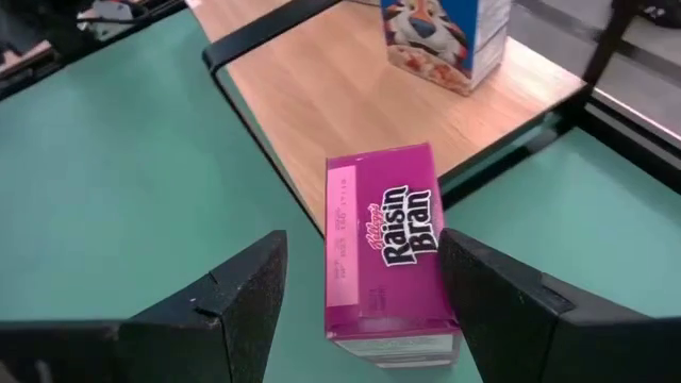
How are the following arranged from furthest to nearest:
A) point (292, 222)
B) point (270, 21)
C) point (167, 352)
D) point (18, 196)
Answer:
point (18, 196) → point (292, 222) → point (270, 21) → point (167, 352)

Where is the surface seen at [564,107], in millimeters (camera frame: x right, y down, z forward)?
(149, -56, 229)

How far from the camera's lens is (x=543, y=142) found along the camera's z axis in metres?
0.254

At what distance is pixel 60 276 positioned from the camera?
29.9 cm

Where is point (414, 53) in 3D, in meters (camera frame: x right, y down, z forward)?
(0.051, -0.096, 0.241)

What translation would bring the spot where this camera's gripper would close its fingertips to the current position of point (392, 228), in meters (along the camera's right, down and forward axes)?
(0.007, -0.007, 0.008)

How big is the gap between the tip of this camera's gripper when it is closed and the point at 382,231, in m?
0.011

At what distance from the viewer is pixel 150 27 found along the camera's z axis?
0.497 metres

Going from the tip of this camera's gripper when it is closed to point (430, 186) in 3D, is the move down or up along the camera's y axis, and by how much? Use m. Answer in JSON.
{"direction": "up", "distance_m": 0.021}

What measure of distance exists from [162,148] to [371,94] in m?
0.228

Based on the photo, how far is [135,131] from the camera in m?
0.379

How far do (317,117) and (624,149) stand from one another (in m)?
0.213

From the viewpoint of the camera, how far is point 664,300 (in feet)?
0.624

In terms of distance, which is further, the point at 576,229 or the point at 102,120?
the point at 102,120

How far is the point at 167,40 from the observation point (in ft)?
1.517

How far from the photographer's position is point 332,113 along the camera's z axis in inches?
10.27

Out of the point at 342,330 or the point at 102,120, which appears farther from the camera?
the point at 102,120

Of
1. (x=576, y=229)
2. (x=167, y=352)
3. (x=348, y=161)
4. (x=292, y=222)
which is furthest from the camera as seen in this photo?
(x=292, y=222)

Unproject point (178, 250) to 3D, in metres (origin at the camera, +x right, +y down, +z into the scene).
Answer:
(-0.133, 0.047, 0.285)

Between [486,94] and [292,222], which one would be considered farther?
[292,222]

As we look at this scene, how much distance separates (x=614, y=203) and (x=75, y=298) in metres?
0.407

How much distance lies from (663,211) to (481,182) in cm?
10.7

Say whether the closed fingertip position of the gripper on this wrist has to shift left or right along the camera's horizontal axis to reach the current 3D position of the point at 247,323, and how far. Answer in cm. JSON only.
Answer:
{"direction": "left", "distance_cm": 3.0}

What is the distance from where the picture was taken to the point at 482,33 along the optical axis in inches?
7.84

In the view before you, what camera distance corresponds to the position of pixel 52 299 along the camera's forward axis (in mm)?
288

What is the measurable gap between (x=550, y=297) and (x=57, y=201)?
0.432 meters

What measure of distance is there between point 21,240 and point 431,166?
1.313 ft
